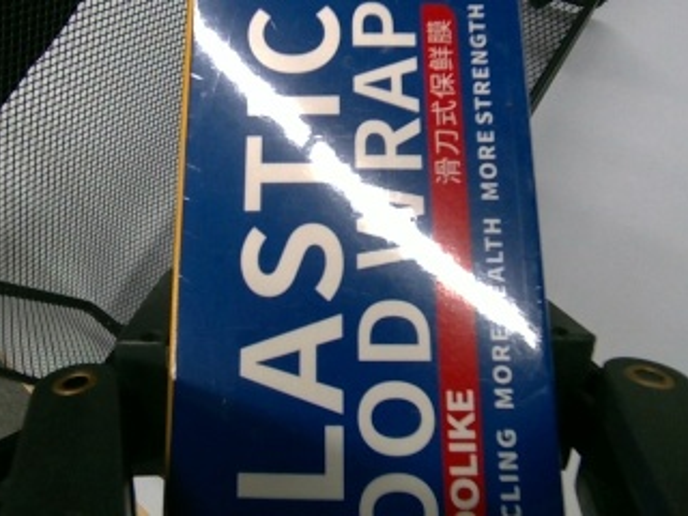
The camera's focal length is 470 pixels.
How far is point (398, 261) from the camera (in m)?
0.07
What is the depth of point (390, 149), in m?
0.08
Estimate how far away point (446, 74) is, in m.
0.08
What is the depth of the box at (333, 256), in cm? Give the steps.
Actual size ≈ 5.7 cm
Endpoints: (178, 258), (539, 255)
Size in the image = √((539 − 178)² + (258 − 255)²) = 361 px
Depth = focal length × actual size / size in the image = 470 × 5.7 / 361 = 7.4 cm
